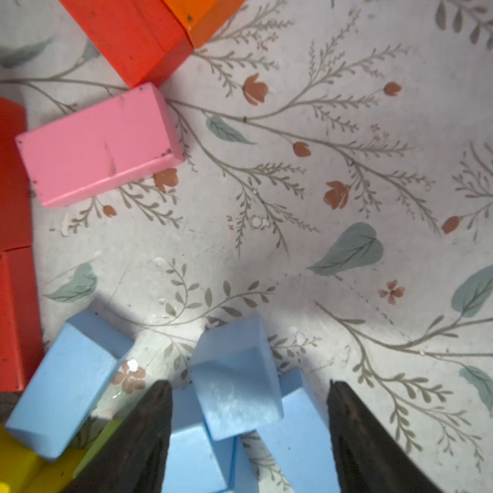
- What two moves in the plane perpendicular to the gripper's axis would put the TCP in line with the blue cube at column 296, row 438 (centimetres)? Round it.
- Right 2 cm and down 4 cm.
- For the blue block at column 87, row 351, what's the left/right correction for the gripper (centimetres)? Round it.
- Left 7 cm.
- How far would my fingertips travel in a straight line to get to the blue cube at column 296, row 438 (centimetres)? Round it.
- 5 cm.
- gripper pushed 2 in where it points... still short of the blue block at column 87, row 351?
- No.
